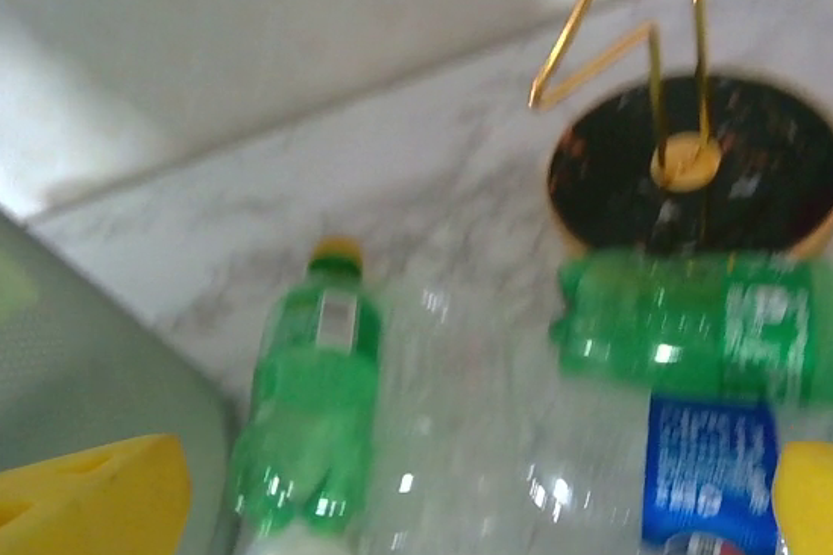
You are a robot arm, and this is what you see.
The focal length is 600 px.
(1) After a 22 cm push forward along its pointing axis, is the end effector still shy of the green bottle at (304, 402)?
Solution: No
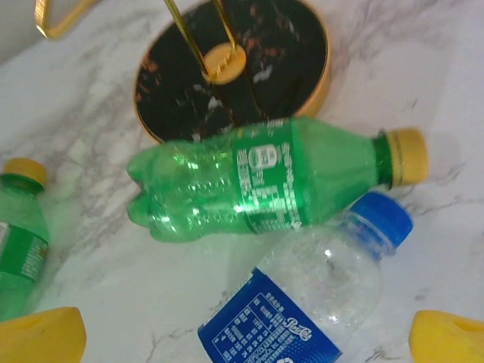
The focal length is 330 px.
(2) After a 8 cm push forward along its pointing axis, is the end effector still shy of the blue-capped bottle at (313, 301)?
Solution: No
